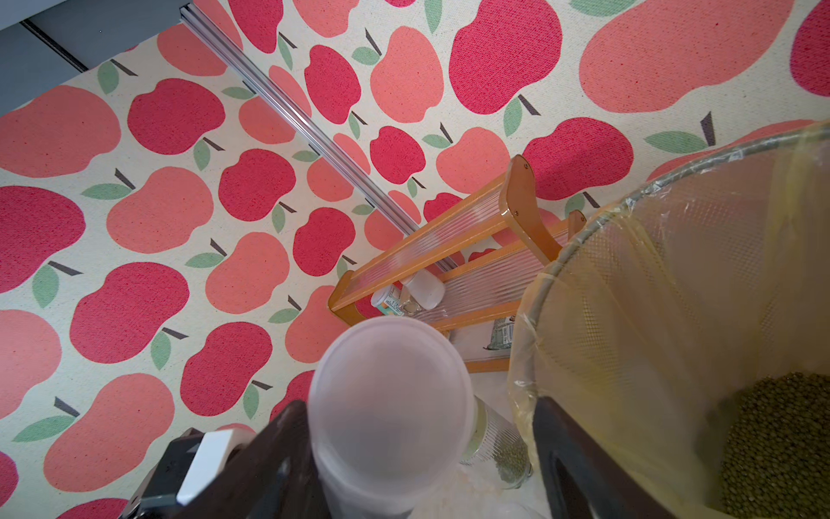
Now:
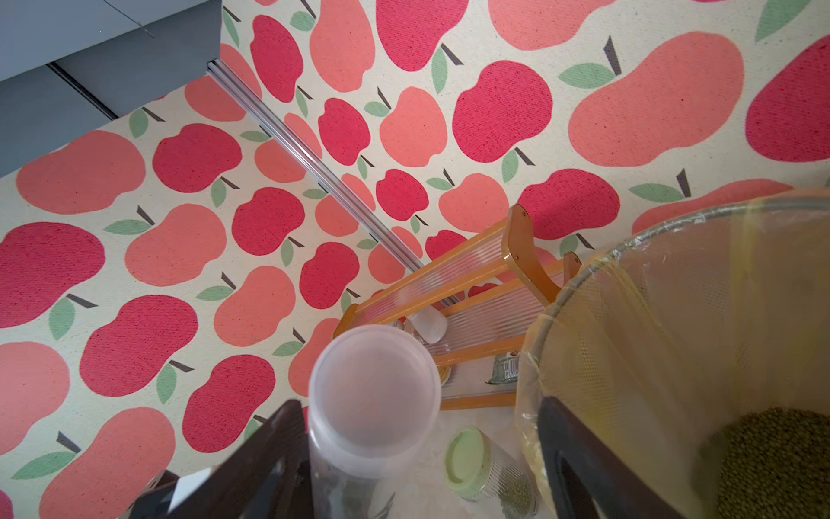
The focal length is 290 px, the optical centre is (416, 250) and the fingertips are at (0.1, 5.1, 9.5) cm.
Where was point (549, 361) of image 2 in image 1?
[548, 324]
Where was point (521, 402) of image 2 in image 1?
[515, 367]
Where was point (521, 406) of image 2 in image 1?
[514, 372]
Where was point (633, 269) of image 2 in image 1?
[649, 221]
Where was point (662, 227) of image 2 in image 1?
[687, 168]
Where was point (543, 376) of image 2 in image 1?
[540, 340]
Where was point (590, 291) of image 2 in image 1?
[598, 247]
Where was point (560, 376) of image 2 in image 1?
[559, 340]
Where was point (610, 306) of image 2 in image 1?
[619, 264]
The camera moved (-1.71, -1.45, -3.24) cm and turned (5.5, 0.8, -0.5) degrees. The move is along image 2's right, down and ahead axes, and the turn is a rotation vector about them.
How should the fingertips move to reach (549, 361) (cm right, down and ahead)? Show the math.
Same point in image 1: (548, 324)
Lens distortion: small
With the camera's turn undone = (548, 324) rotated by (-5.5, -0.8, 0.5) degrees = (546, 355)
Parallax in y = 355 - 361 = -6 px, too small to triangulate
Depth by eye ≈ 25.9 cm
Right of the camera ≈ 11.8 cm
Down from the camera ≈ 9.2 cm
Offset = (right, down, depth) - fingertips = (11.8, 9.2, 25.9) - (0.1, 5.1, 9.5) = (11.7, 4.1, 16.4) cm
Between the fingers? no
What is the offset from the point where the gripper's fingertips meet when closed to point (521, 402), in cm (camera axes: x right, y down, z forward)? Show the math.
Same point in image 1: (515, 367)
Lens distortion: small
With the camera's turn undone = (515, 367) rotated by (-5.5, -0.8, 0.5) degrees = (514, 401)
Parallax in x = 514 - 521 = -7 px, too small to triangulate
Depth by eye ≈ 23.0 cm
Right of the camera ≈ 8.3 cm
Down from the camera ≈ 11.2 cm
Offset = (right, down, depth) - fingertips = (8.3, 11.2, 23.0) - (0.1, 5.1, 9.5) = (8.2, 6.1, 13.5) cm
Between the fingers? no
